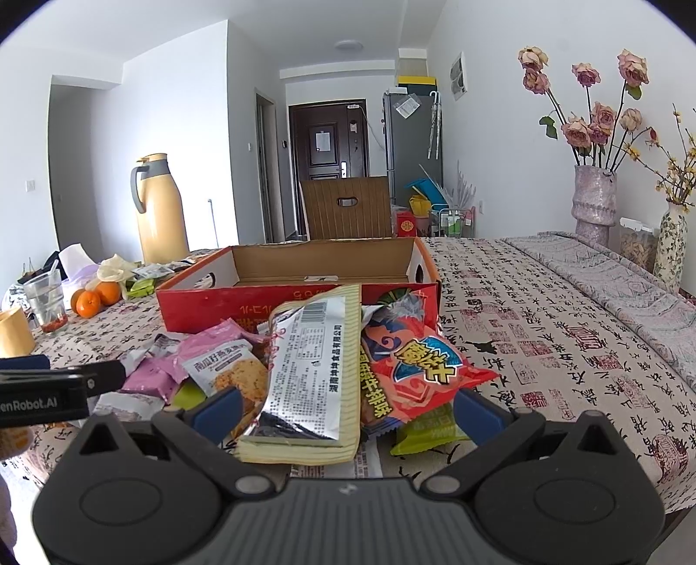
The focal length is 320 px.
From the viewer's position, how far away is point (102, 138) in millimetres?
2391

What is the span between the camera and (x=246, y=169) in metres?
3.002

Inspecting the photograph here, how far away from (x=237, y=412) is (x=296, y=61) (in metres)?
4.911

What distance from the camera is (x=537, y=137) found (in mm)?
1056

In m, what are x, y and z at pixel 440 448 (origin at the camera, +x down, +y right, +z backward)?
(0.093, 0.063, -0.204)

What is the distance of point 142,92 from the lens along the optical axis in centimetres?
221.0

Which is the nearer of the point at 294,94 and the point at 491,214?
the point at 491,214

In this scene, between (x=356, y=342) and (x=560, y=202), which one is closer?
(x=356, y=342)

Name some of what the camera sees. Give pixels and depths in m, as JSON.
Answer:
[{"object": "red-orange snack bag", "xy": [418, 365], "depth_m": 0.217}, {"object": "long yellow-and-silver packet", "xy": [309, 374], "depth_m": 0.221}, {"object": "open red cardboard box", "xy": [205, 304], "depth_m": 0.338}]

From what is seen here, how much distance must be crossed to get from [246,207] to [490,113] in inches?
96.31

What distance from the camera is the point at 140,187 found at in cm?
67.1

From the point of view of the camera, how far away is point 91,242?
2882mm

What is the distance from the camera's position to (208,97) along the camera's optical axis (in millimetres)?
2294

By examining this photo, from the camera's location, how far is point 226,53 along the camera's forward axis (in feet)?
6.920

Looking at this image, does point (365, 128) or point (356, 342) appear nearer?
point (356, 342)

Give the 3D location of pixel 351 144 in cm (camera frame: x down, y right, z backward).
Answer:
(-255.2, 3.3, -440.4)

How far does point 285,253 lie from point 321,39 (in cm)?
383.4

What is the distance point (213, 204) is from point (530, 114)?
266.2cm
